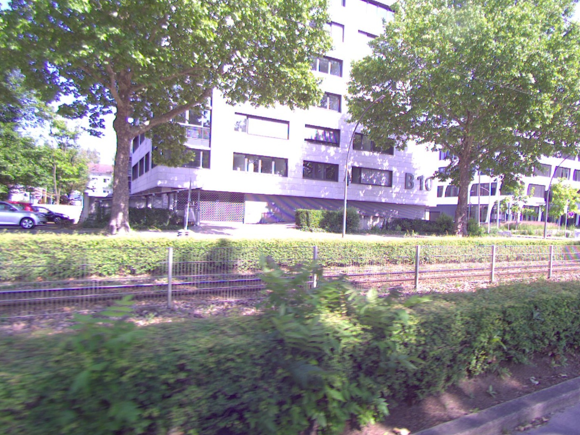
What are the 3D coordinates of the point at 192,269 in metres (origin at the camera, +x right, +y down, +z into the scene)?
(-2.27, 1.17, 9.44)

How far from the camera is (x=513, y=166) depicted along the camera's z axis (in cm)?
2860

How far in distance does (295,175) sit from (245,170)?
15.9 ft

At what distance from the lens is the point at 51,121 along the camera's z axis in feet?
143

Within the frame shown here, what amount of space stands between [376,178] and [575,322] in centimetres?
3875

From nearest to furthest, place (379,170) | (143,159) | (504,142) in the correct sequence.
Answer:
(504,142) → (143,159) → (379,170)

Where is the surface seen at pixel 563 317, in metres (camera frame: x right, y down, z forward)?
(2.77, 0.97, 3.92)

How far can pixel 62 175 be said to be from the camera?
44208mm

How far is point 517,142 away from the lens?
28.3 m

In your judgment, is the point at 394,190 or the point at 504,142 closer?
the point at 504,142

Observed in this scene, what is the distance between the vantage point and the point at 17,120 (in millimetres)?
37628

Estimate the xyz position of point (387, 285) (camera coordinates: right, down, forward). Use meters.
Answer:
(2.18, 1.45, 8.74)

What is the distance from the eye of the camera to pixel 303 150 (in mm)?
37679

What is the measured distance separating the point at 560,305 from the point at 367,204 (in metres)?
38.4

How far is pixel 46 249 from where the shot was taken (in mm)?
7968

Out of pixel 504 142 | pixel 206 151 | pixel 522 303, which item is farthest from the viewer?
pixel 206 151

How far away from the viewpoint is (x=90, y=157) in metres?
45.8

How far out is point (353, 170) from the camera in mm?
41623

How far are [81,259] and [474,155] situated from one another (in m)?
30.0

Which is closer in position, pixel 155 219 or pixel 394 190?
pixel 155 219

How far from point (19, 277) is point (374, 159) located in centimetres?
3702

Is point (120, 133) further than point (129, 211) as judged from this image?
No

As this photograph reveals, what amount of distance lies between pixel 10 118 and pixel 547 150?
160 feet
